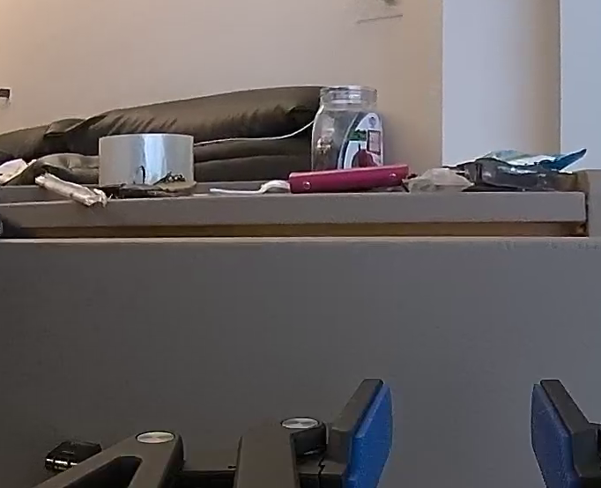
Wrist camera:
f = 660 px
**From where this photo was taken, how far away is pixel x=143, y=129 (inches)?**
82.9 in

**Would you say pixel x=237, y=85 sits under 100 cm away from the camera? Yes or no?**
No

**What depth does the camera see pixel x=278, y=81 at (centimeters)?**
213.5 cm

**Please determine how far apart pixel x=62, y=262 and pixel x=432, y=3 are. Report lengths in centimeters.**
176.1 cm

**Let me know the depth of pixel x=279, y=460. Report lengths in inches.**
3.6 in

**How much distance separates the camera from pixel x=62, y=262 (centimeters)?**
22.7 cm

